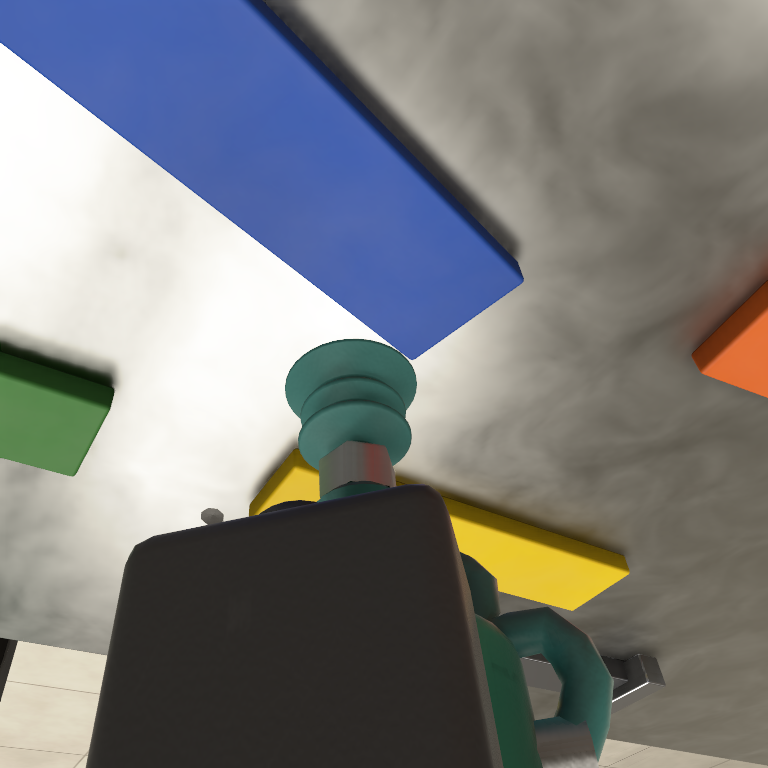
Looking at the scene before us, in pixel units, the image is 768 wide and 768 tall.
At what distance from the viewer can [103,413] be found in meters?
0.31

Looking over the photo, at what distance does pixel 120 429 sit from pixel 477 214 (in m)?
0.20

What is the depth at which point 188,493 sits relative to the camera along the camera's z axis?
0.38 meters

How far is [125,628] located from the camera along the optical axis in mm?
62

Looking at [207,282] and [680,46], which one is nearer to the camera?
[680,46]

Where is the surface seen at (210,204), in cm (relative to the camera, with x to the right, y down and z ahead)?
(-6.0, -6.2, 24.7)

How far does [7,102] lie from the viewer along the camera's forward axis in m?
0.23

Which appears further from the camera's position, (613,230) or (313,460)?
(613,230)

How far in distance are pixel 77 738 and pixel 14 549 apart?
9.403 feet

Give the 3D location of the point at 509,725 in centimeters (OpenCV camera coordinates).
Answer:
(1.4, 3.8, 7.9)

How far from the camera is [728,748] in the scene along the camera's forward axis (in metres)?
0.77

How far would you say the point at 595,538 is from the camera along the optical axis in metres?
0.45

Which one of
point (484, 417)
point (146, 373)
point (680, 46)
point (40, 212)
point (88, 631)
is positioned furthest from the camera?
point (88, 631)

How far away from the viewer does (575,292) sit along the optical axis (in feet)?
1.00

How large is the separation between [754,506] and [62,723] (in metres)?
2.90

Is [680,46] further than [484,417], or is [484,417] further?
[484,417]

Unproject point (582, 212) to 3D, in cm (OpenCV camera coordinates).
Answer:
(7.7, -6.7, 27.8)

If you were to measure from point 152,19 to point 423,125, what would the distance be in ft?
0.30

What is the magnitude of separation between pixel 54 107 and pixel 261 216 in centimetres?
7.4

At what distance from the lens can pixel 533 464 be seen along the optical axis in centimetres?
38.8

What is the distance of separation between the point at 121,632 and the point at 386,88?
21.3cm

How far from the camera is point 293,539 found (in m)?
0.07

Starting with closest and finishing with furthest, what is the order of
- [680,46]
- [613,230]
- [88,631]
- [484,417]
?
[680,46] → [613,230] → [484,417] → [88,631]
